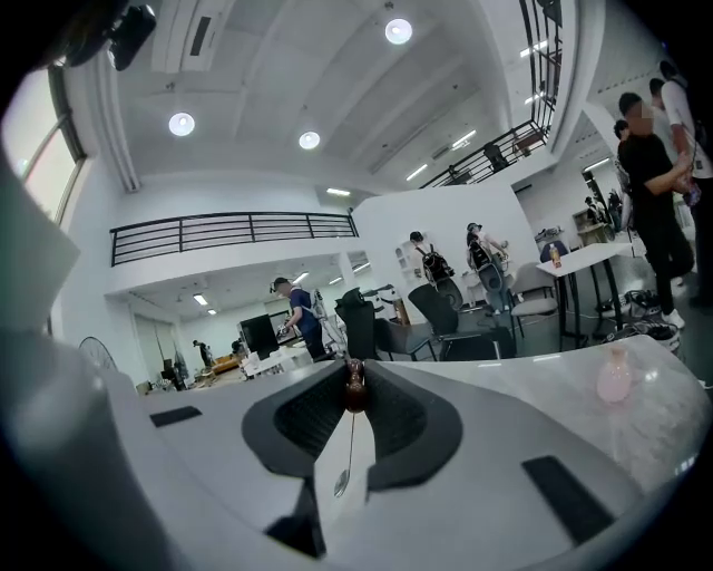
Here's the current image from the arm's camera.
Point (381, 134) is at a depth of 181.8 inches.
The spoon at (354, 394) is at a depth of 3.6 inches.
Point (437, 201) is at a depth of 121.7 inches.
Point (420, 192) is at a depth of 130.2 inches.
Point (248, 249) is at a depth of 120.6 inches.
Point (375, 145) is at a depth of 200.5 inches.
